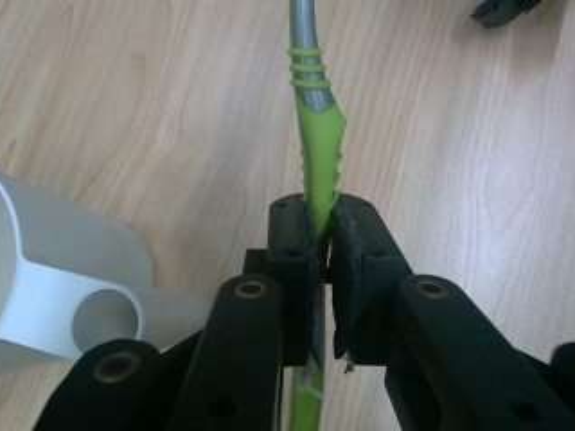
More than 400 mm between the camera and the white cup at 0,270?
no

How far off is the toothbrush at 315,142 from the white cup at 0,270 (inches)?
I'd say 6.8 in.

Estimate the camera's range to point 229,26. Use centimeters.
23.7 cm from the camera.

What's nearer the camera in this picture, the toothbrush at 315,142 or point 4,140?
I'd say the toothbrush at 315,142.

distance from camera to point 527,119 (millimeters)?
About 203 mm.

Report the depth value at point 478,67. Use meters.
I'd say 0.213 m.

